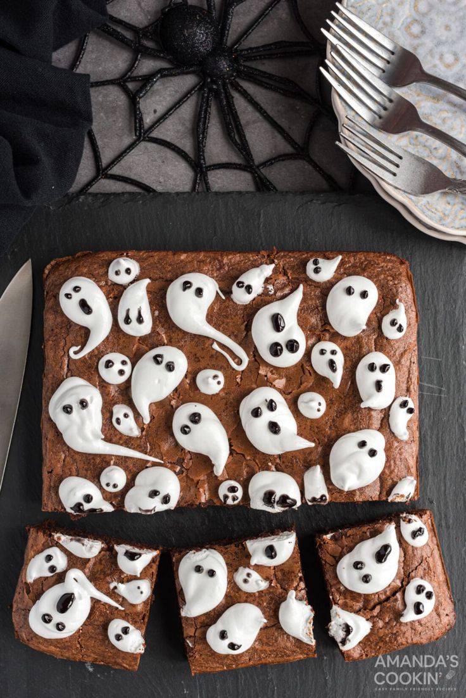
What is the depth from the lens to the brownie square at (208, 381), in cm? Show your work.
Opposite edges: (42, 381), (419, 381)
Actual span across the view ≈ 22.4 cm
Span in the image = 419 - 42 = 377 px
Focal length ≈ 1140 px
Depth = focal length * actual span / span in the image = 1140 * 22.4 / 377 = 67.7 cm
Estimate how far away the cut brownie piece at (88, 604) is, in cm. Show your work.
Opposite edges: (16, 584), (150, 610)
Actual span across the view ≈ 8.2 cm
Span in the image = sqrt((150 - 16)^2 + (610 - 584)^2) = 136 px
Depth = focal length * actual span / span in the image = 1140 * 8.2 / 136 = 68.7 cm
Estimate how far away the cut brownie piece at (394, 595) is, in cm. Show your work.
Opposite edges: (366, 523), (399, 650)
Actual span across the view ≈ 7.8 cm
Span in the image = sqrt((399 - 366)^2 + (650 - 523)^2) = 131 px
Depth = focal length * actual span / span in the image = 1140 * 7.8 / 131 = 67.9 cm
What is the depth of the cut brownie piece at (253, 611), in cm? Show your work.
Opposite edges: (182, 630), (312, 608)
Actual span across the view ≈ 7.9 cm
Span in the image = sqrt((312 - 182)^2 + (630 - 608)^2) = 132 px
Depth = focal length * actual span / span in the image = 1140 * 7.9 / 132 = 68.2 cm
